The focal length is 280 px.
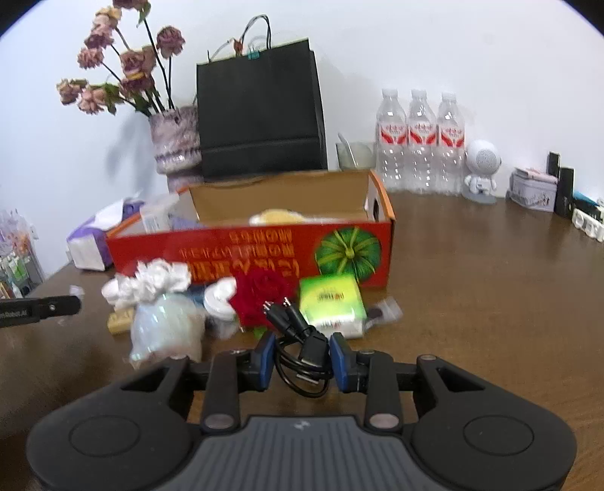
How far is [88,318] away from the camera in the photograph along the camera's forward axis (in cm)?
25.7

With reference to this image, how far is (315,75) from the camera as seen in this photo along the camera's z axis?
1.477 ft

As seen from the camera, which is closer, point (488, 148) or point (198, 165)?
point (488, 148)

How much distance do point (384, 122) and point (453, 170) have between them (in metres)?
0.175

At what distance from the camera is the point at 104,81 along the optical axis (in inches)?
21.87

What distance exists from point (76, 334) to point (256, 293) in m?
0.221

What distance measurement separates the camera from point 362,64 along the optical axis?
1.523ft

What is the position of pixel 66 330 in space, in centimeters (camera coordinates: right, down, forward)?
(-28.0, 6.8, 23.9)

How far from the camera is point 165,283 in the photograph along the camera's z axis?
0.756ft

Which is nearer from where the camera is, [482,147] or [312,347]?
[312,347]

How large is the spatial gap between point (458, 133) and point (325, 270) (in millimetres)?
442

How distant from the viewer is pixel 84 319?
25.7cm

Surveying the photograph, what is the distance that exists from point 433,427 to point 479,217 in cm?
47.5

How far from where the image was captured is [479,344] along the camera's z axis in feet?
0.599

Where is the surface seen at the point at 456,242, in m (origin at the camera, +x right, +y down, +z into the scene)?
(0.206, -0.041, 0.336)

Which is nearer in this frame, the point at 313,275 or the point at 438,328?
the point at 438,328

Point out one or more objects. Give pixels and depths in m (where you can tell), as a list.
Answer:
- black cable (302, 348)
- red box (249, 249): 0.255 m
- white figurine (481, 170): 0.463 m
- black paper bag (261, 113): 0.470 m

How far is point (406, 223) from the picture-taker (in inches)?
15.84
